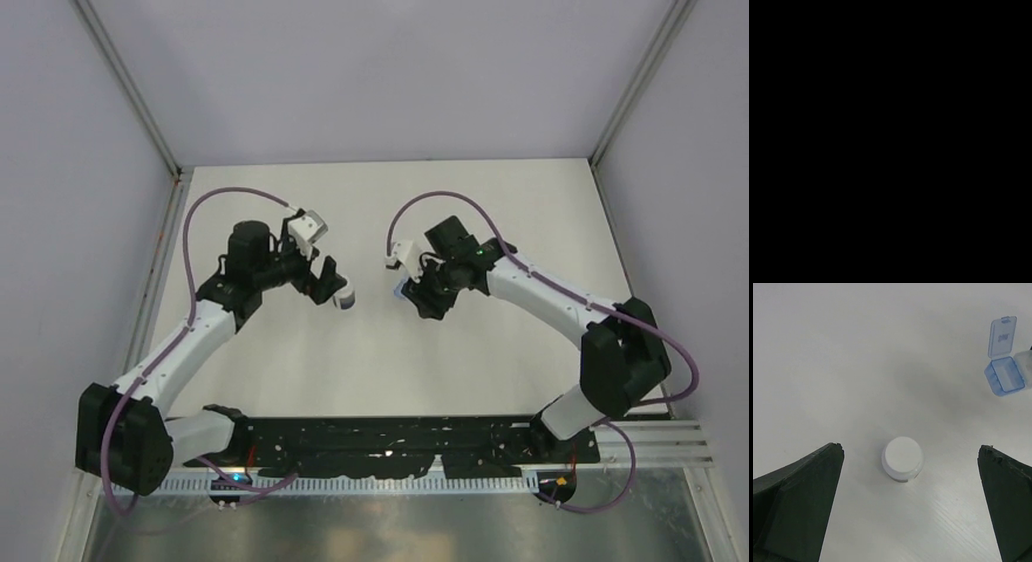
Should you shift left or right to be lined up with the white-capped bottle at (x=901, y=458)?
A. left B. right
A

Ignoring left-right and up-down, how far ahead of the fingers along the gripper's axis is the white-capped bottle at (x=901, y=458)?
A. 1 in B. 3 in C. 6 in D. 2 in
D

